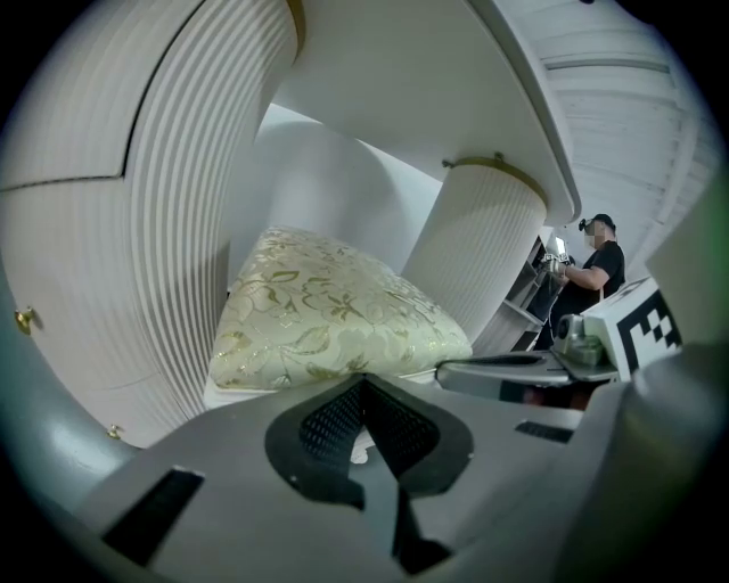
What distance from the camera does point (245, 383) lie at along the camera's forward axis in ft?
0.263

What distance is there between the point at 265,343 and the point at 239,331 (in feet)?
0.064

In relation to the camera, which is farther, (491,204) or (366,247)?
(366,247)

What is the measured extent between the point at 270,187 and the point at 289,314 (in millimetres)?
526

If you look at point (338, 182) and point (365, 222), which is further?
point (365, 222)

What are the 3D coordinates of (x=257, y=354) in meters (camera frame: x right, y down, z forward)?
(-0.059, 0.036, 0.085)

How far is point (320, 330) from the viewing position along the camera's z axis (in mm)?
104

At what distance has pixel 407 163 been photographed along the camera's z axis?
1.617ft

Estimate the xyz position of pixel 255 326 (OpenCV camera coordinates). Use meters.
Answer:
(-0.065, 0.021, 0.095)

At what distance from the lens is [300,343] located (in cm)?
9.7

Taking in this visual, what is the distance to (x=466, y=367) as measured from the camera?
11.6cm

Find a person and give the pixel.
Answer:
[592, 270]

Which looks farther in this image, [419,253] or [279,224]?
[279,224]

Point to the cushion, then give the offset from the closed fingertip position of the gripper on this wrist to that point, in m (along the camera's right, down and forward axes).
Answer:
(332, 313), offset (-0.029, -0.038, 0.004)

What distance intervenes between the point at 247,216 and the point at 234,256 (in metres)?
0.143

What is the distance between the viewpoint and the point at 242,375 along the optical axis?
0.261 feet

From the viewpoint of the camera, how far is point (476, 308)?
0.344m

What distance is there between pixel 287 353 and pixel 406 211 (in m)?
0.684

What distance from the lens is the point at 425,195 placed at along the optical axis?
0.626m
